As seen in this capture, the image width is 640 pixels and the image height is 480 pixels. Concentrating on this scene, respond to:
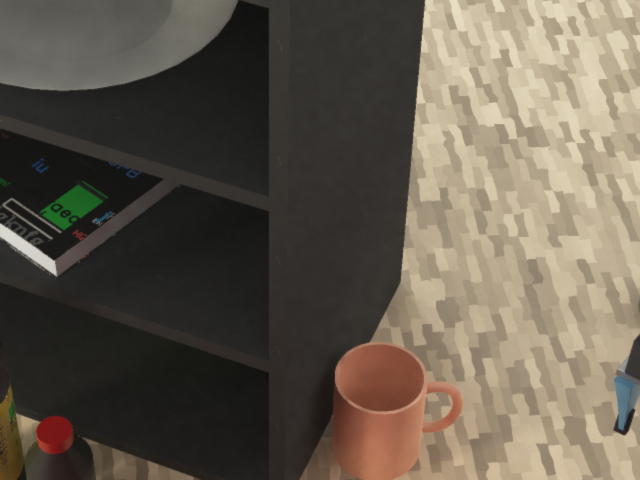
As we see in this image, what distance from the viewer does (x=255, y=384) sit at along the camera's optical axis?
60.73 inches

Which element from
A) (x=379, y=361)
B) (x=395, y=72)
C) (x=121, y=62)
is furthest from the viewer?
(x=379, y=361)

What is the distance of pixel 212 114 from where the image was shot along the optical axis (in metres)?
1.24

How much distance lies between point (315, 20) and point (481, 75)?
0.81 meters

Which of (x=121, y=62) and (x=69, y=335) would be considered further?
(x=69, y=335)

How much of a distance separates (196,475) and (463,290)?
0.35 metres

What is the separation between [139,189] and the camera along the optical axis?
4.659 ft

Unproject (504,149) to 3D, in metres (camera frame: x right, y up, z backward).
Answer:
(0.208, 0.102, -1.804)

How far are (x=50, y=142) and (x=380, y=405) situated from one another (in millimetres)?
461

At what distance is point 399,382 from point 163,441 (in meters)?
0.23

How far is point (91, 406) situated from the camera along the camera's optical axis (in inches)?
59.83

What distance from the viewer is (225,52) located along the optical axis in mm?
1296

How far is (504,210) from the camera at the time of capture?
1737 millimetres

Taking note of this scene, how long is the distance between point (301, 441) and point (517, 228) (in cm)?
40.4

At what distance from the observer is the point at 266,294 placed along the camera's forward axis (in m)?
1.37

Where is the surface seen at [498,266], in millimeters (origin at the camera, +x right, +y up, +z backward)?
(187, -28, -1679)

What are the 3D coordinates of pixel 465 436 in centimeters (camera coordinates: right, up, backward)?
(13.8, -18.7, -152.4)

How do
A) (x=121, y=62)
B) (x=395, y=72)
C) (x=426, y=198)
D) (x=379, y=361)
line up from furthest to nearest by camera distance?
(x=426, y=198), (x=379, y=361), (x=395, y=72), (x=121, y=62)

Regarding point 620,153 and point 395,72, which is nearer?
point 395,72

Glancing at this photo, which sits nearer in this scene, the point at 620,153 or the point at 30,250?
the point at 30,250

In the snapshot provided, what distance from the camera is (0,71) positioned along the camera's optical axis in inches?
49.06

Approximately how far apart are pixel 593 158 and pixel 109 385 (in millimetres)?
616

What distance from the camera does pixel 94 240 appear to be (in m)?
1.40
